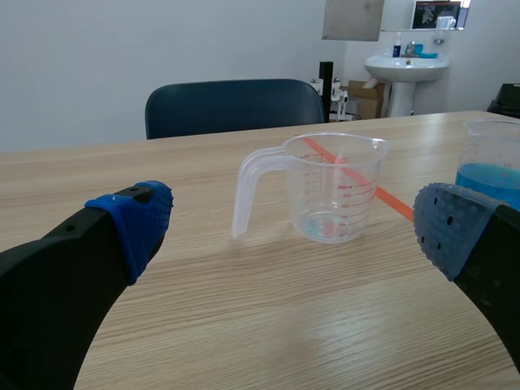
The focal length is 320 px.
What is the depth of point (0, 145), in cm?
119.8
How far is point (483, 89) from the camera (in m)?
2.260
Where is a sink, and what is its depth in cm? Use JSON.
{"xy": [406, 61], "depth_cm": 224.4}
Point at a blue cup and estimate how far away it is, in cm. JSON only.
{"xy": [491, 166], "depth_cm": 33.0}
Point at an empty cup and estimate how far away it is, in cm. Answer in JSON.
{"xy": [333, 187], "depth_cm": 26.4}
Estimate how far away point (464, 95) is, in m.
2.312
